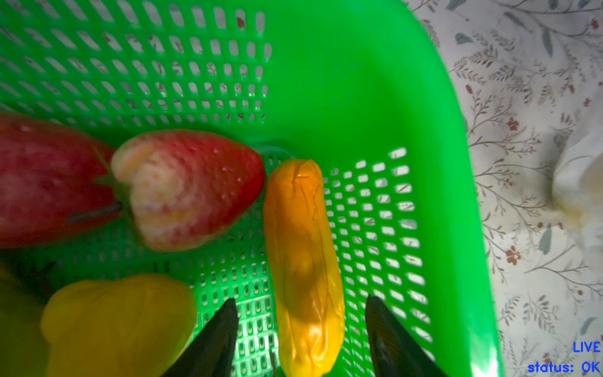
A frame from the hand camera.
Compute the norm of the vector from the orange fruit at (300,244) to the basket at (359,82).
The orange fruit at (300,244) and the basket at (359,82) are 8.0 cm apart.

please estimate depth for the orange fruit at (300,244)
The orange fruit at (300,244) lies at roughly 11.6 cm from the camera.

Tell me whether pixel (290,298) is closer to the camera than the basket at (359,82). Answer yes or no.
No.

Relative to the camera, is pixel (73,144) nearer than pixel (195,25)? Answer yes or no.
No.

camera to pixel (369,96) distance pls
The distance from the camera to pixel (369,96) comes out to 9.3 cm.

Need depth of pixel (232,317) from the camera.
The z-distance from the camera to pixel (232,317) is 8.7 cm.

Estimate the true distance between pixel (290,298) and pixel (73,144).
The segment joining pixel (290,298) and pixel (73,144) has a length of 12.9 cm.

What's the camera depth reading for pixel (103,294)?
Relative to the camera, pixel (103,294) sits at a depth of 9.4 cm.

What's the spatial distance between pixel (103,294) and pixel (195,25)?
The distance of pixel (103,294) from pixel (195,25) is about 11.3 cm.

